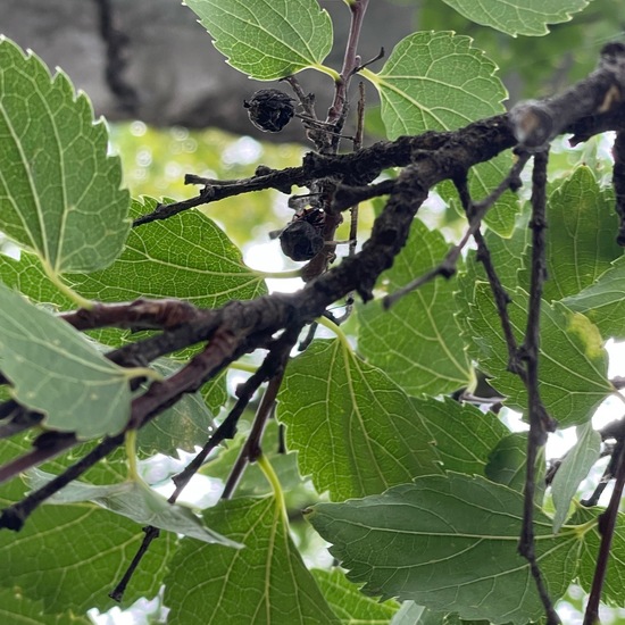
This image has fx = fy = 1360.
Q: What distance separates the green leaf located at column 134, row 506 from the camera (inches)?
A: 8.3 in
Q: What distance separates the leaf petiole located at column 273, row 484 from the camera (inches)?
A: 10.6 in
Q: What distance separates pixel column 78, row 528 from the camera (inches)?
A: 10.8 in
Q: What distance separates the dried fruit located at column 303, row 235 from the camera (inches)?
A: 9.3 in
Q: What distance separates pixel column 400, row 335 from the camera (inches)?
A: 12.8 in
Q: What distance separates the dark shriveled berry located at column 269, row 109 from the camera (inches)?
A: 9.9 in
